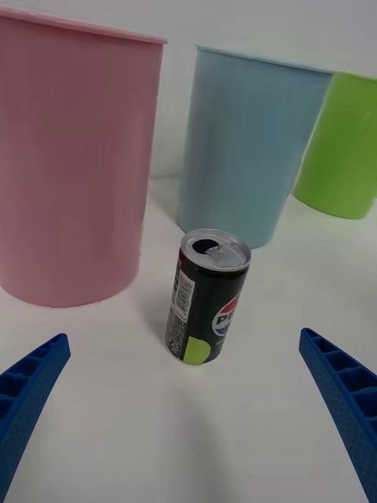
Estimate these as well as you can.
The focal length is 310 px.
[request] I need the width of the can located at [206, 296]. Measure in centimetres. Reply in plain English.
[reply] From the image, the width of the can located at [206, 296] is estimated at 4.9 centimeters.
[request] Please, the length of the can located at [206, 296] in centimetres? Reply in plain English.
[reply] End to end, the can located at [206, 296] spans about 11.4 centimeters.
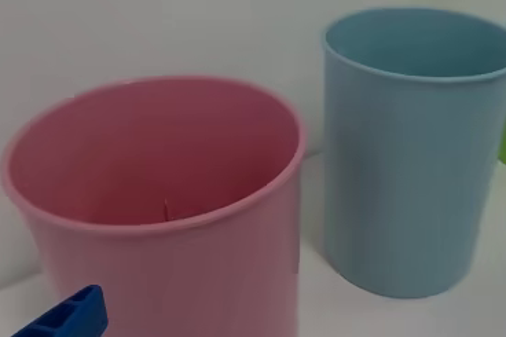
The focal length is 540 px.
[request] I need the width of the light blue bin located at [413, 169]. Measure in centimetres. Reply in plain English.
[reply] From the image, the width of the light blue bin located at [413, 169] is estimated at 14.4 centimeters.
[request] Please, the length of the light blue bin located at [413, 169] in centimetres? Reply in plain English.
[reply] End to end, the light blue bin located at [413, 169] spans about 26.9 centimeters.
